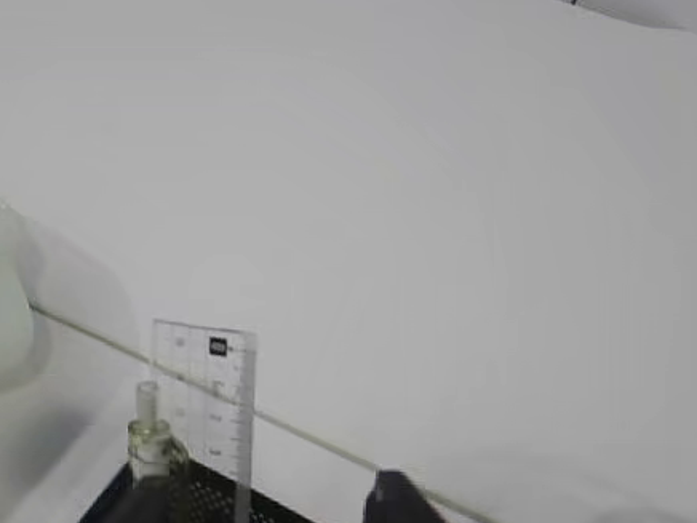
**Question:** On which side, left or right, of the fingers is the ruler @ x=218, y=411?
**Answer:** left

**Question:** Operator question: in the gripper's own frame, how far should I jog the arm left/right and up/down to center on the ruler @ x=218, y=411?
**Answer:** 11 mm left and 29 mm down

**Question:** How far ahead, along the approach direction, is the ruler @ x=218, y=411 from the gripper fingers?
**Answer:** 76 mm

